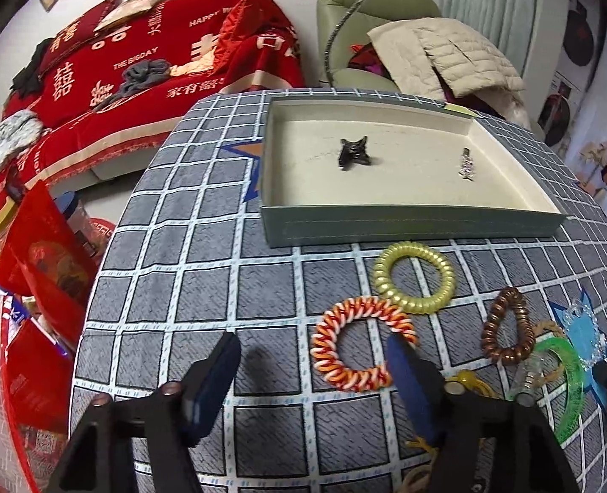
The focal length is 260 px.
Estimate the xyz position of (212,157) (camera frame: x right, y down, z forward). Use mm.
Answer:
(-94, -94, 251)

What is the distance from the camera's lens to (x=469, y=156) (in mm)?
251

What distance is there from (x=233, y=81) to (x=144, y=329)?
87.8cm

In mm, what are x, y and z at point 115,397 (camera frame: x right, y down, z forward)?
(-113, 85, 105)

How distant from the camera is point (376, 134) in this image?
28.3 centimetres

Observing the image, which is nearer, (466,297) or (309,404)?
(309,404)

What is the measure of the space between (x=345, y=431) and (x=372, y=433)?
14 mm

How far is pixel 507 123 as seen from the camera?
41.5 cm

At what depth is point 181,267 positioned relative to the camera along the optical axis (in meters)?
0.16

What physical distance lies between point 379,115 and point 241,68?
0.68 meters

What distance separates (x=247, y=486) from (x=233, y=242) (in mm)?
149

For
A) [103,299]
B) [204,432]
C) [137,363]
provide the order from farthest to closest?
1. [103,299]
2. [137,363]
3. [204,432]

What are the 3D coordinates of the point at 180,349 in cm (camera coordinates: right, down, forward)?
(-7.0, 5.7, 12.8)

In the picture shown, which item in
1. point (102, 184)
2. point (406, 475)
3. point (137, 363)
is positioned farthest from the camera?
point (102, 184)

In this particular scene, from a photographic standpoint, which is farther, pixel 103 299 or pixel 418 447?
pixel 103 299

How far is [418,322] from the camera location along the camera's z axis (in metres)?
0.14

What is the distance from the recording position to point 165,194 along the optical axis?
21.4 centimetres

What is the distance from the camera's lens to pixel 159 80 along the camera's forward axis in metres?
0.91

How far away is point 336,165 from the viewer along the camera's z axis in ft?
0.76

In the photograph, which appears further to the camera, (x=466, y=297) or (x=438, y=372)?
(x=466, y=297)

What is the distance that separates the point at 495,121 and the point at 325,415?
2.032 feet

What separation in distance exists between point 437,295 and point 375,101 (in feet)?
0.86

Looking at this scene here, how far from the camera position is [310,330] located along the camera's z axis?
0.14 m
